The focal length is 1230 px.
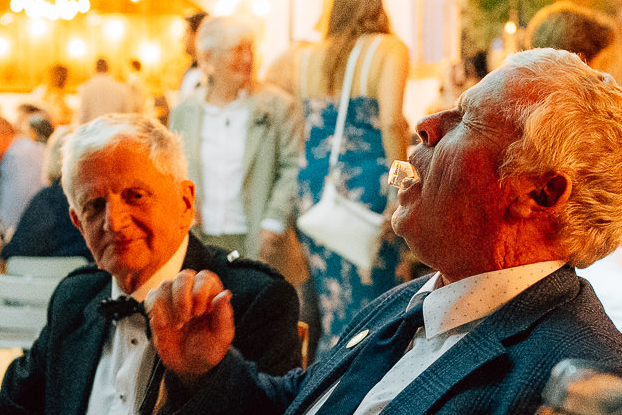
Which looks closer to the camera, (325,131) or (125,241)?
(125,241)

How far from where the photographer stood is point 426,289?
178 centimetres

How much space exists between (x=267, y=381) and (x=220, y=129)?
296 centimetres

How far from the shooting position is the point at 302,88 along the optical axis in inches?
190

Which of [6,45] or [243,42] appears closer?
[243,42]

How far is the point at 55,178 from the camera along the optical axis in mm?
3870

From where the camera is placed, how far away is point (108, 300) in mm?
2245

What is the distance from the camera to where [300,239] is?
190 inches

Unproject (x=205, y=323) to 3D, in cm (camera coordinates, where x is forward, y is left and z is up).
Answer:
(185, 16, -18)

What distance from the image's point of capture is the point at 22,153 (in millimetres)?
6885

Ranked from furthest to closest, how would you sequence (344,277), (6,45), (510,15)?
(6,45)
(510,15)
(344,277)

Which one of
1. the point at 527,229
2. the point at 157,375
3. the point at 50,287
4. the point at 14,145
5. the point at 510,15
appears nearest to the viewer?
the point at 527,229

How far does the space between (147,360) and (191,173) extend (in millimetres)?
2731

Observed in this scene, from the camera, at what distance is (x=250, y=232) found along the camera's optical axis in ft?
16.0

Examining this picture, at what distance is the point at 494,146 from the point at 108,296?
99cm

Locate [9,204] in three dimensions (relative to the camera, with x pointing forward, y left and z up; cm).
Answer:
(690, 165, 1)

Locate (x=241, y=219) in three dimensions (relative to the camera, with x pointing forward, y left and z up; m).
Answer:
(4.90, 0.27, -0.05)

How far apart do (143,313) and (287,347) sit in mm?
264

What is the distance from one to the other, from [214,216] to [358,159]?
771 mm

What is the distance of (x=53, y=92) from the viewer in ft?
42.2

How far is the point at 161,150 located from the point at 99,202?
0.49 feet

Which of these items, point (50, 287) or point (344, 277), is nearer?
point (50, 287)

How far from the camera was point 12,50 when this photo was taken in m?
20.6
